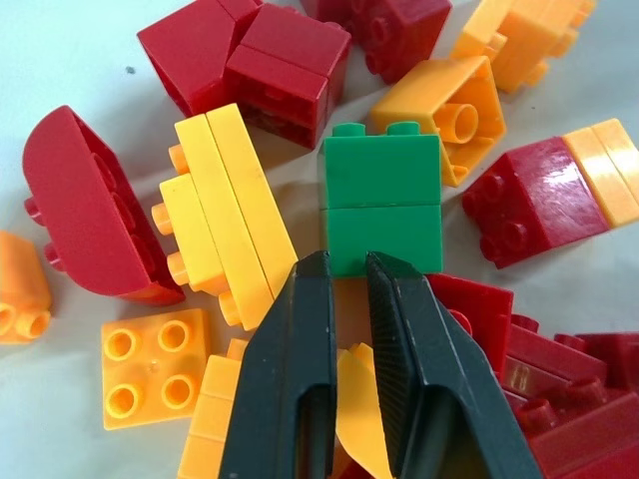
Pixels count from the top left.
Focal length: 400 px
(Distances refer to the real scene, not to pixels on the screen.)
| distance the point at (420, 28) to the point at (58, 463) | 6.6 inches |
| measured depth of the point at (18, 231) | 5.0 inches |
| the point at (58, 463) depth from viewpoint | 4.3 inches |
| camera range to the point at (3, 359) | 4.6 inches |
